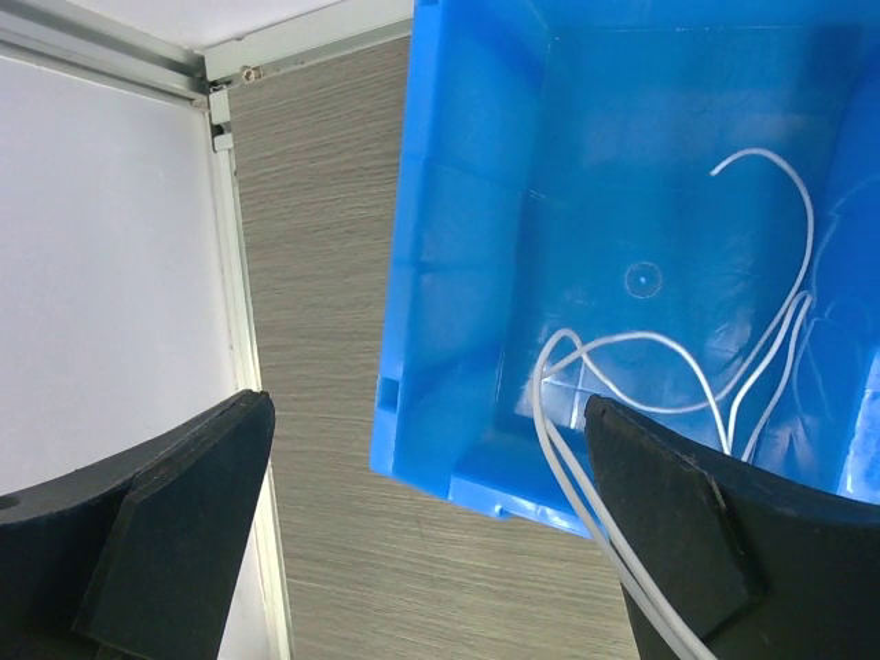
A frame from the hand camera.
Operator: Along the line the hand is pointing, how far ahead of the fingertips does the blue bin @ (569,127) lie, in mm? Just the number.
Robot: 158
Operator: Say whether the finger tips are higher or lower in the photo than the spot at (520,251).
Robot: lower
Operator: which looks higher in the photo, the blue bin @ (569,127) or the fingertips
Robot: the blue bin @ (569,127)
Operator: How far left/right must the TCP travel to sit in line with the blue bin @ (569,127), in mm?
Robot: 66 to the right
